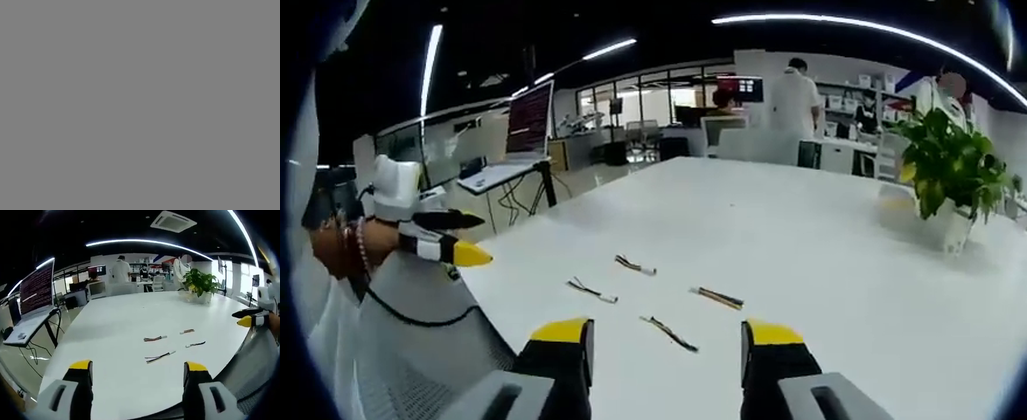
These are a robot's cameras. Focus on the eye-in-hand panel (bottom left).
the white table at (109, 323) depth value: 47.4 cm
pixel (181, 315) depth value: 53.5 cm
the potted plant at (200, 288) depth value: 68.0 cm
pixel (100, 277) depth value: 299.6 cm
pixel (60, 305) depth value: 372.8 cm
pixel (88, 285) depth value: 182.7 cm
